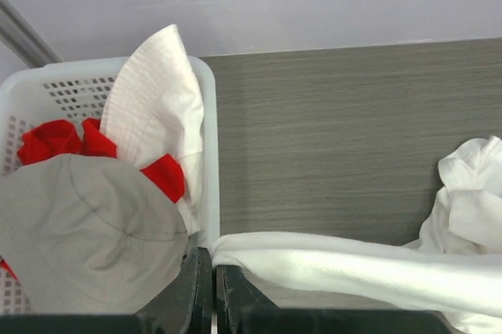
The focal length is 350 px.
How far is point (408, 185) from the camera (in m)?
0.448
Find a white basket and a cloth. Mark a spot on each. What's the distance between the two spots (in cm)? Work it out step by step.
White basket: pixel (70, 90), depth ~ 42.5 cm
Cloth: pixel (93, 241), depth ~ 33.3 cm
Difference across the image ~ 19.0 cm
Depth difference = 42.5 - 33.3 = 9.2 cm
Straight-line distance = sqrt(difference across the image**2 + depth difference**2) = sqrt(19.0**2 + 9.2**2) = 21.1 cm
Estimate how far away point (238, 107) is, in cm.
48.6
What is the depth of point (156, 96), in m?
0.389
